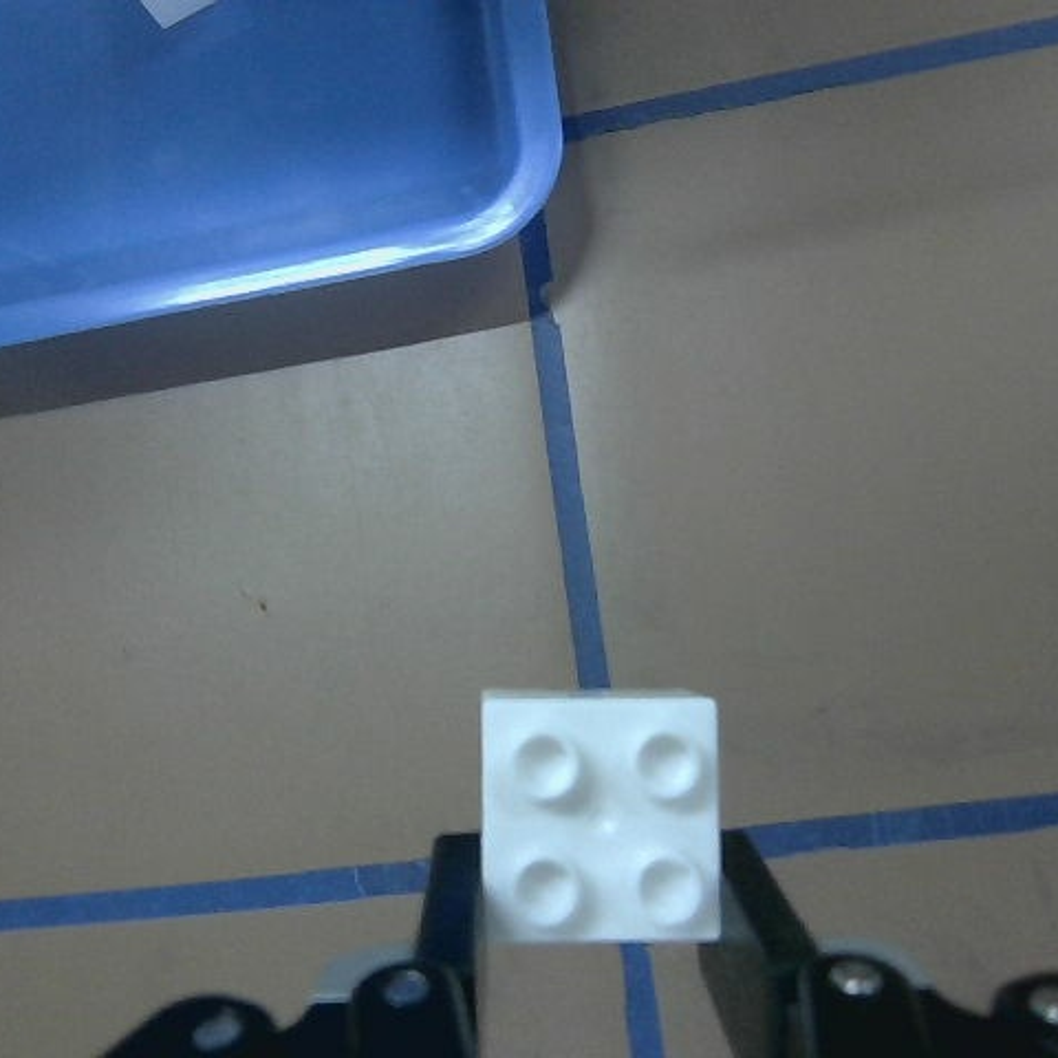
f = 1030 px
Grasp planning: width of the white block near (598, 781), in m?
around 0.031 m
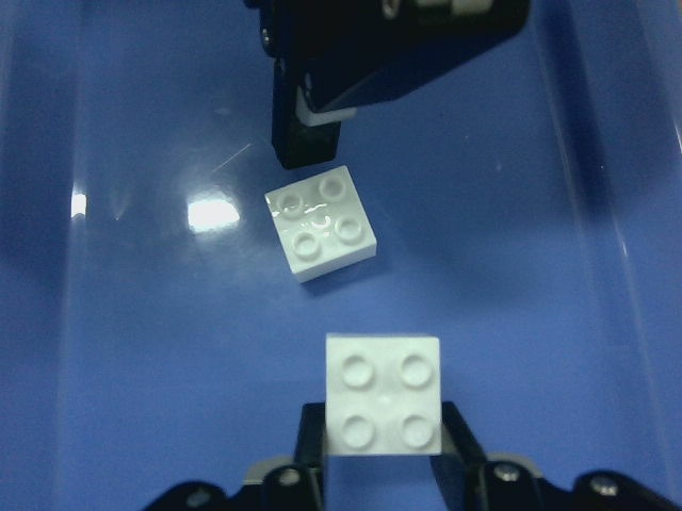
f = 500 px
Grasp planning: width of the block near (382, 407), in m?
around 0.030 m
